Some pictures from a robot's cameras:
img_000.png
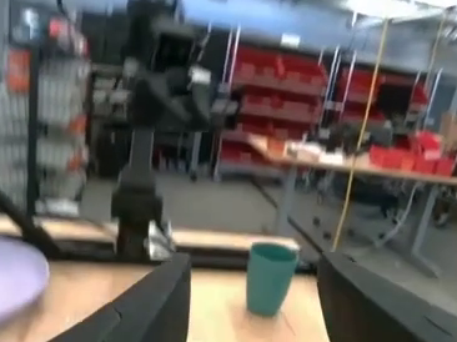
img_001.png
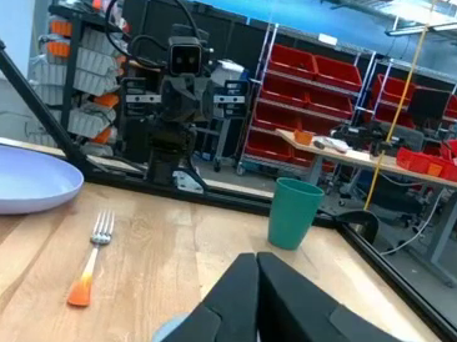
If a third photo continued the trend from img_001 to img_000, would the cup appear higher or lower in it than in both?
lower

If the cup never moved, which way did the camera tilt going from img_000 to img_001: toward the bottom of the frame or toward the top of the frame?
toward the bottom of the frame

